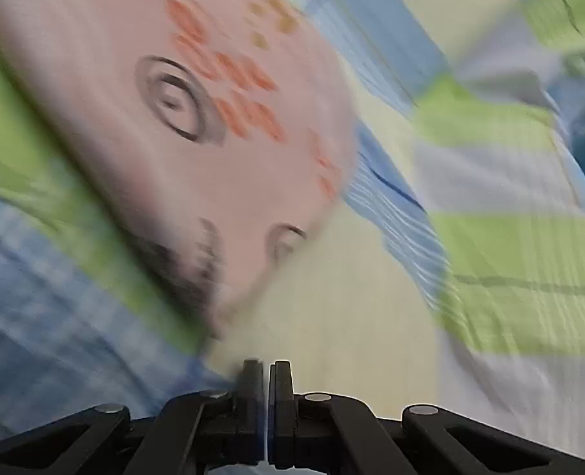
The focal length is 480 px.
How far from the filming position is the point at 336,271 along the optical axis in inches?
8.82

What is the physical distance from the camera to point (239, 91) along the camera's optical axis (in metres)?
0.187

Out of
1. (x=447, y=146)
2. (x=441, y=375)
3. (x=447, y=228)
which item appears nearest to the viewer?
(x=441, y=375)

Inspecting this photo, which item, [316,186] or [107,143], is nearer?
[107,143]

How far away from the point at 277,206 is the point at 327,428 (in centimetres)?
10.5

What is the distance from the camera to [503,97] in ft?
1.904

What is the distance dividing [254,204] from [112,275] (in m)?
0.061

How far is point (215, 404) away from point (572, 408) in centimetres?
27.9

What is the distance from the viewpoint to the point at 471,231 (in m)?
0.401

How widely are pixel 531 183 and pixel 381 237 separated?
238 mm

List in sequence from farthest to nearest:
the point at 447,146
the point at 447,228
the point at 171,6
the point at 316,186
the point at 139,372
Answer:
the point at 447,146 > the point at 447,228 > the point at 316,186 > the point at 171,6 > the point at 139,372

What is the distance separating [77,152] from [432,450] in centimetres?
11.2

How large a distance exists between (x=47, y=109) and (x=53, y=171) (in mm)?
18

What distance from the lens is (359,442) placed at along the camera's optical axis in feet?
0.250

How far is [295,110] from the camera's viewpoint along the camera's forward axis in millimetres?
224

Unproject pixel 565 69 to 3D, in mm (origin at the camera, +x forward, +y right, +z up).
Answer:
(574, 383, 241)

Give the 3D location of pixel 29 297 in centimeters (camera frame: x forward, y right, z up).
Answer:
(10.7, -6.5, -1.4)

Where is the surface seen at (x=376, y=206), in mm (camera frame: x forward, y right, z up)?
(311, 54, 20)

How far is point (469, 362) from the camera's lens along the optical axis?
0.300 meters

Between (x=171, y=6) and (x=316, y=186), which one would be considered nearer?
(x=171, y=6)

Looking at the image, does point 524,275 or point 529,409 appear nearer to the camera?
point 529,409

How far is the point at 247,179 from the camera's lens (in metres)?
0.170

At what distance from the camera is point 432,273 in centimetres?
31.8
